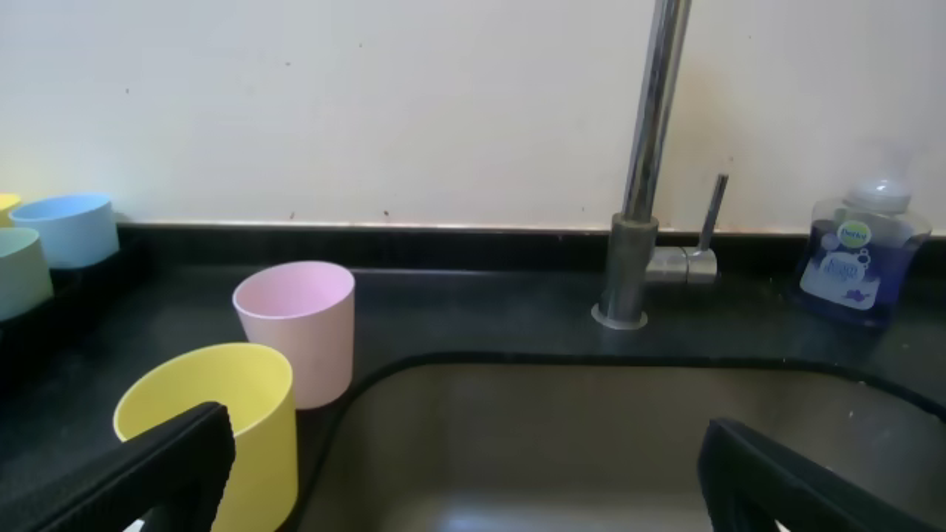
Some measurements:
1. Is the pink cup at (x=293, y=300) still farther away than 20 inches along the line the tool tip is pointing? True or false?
False.
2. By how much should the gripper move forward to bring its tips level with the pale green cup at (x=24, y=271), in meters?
0.246 meters.
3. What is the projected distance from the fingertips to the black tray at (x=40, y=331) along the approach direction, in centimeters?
22.9 centimeters.
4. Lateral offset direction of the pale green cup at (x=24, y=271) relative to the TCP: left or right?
Left.
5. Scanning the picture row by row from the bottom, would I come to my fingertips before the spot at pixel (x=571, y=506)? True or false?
False.
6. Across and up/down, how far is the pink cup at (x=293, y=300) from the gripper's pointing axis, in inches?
Left by 5.3 inches and down by 4.5 inches.
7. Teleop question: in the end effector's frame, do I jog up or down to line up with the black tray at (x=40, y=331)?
Down.
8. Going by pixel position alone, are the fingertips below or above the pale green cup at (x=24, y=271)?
Below.
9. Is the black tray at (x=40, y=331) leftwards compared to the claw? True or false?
True.
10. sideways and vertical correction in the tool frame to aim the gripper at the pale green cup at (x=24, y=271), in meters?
Left by 0.349 meters and down by 0.102 meters.
